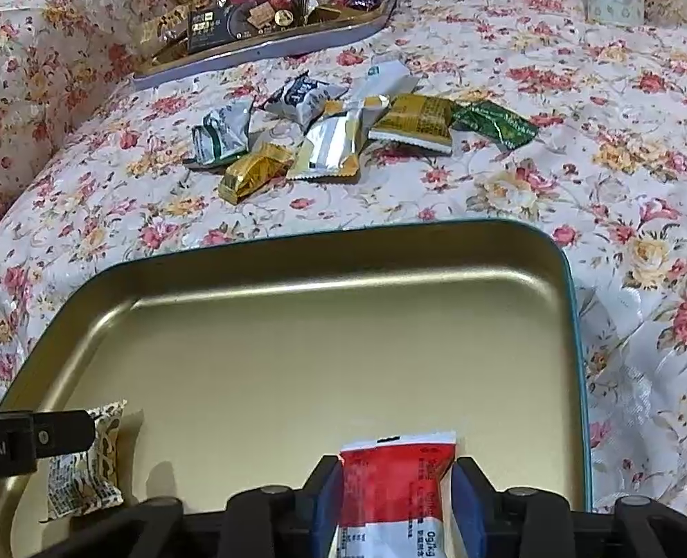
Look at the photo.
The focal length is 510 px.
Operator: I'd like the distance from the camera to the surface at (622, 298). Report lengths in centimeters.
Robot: About 22.9 centimeters
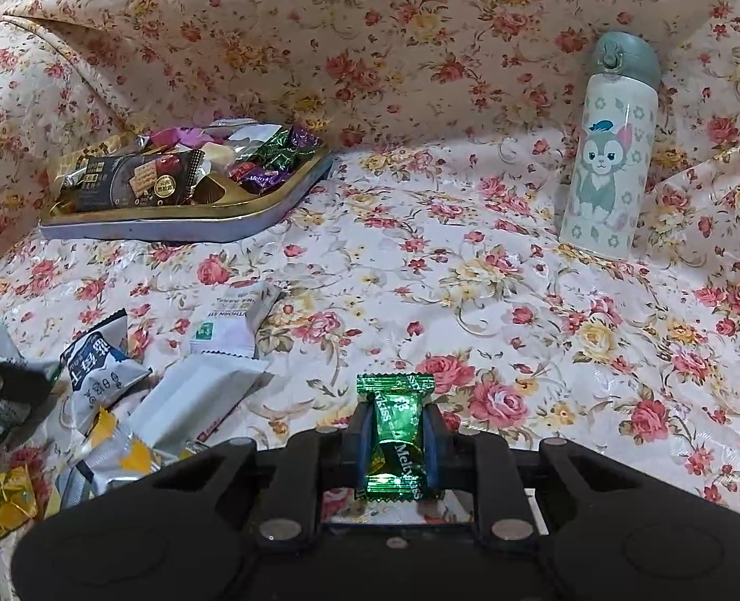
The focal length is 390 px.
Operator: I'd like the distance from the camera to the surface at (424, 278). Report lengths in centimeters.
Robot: About 25.0 centimeters
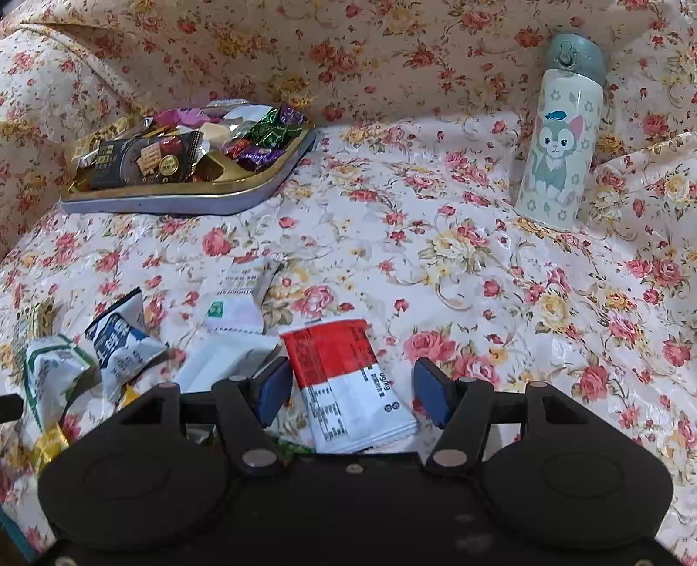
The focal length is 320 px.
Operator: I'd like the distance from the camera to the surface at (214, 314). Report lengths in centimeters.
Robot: About 17.5 centimeters
